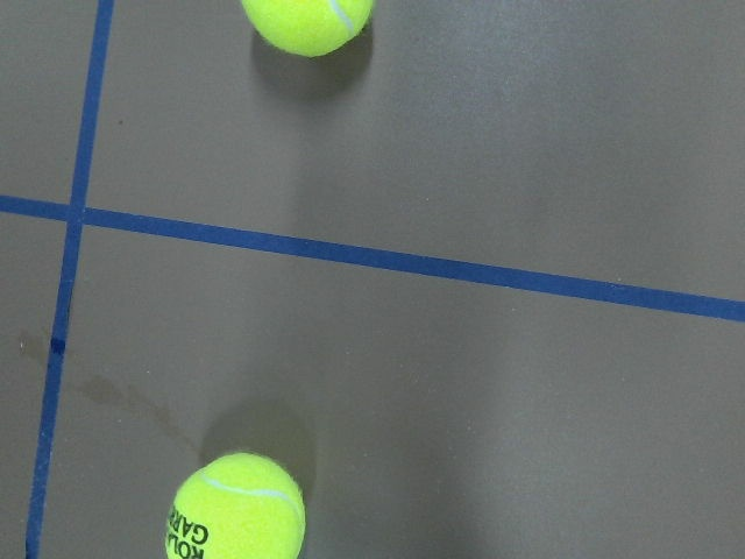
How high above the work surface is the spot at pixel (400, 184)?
Approximately 0 centimetres
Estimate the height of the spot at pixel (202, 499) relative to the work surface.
Approximately 6 centimetres
